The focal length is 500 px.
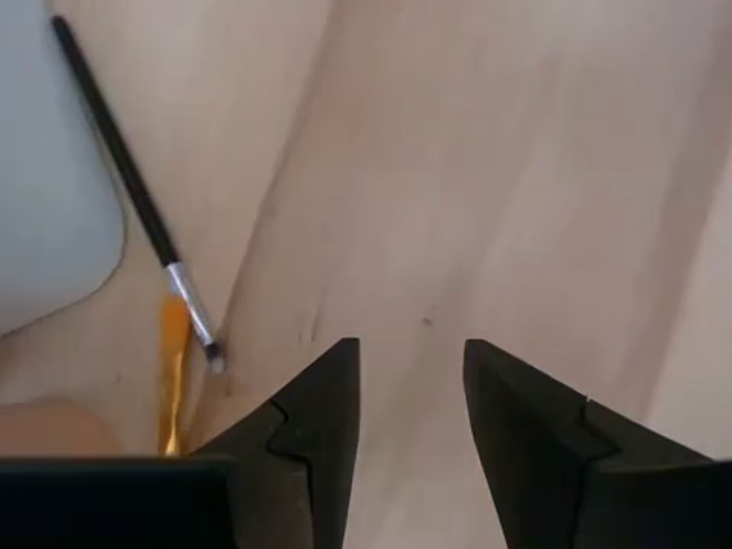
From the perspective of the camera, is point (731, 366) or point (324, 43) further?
point (324, 43)

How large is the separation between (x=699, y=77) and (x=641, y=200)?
1.75 inches

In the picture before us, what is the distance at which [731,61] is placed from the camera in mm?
156

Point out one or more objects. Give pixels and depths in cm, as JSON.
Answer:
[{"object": "white tub", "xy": [2, 214], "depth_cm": 11.8}]

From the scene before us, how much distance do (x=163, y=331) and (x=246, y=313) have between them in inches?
1.14

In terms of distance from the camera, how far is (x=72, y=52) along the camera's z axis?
179mm

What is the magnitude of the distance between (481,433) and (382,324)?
0.233 feet

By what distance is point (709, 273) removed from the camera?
0.152m

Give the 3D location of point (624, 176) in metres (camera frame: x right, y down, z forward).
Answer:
(0.083, -0.031, 0.157)

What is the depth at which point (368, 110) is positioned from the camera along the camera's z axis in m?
0.167

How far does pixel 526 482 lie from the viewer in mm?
74

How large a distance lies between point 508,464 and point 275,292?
0.104 metres

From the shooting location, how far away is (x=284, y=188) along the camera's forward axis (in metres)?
0.168

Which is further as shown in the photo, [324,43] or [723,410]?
[324,43]

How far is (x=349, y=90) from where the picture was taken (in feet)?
0.552

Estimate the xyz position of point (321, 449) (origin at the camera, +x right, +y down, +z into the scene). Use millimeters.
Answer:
(-6, 23, 66)

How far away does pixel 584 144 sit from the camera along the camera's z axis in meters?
0.159
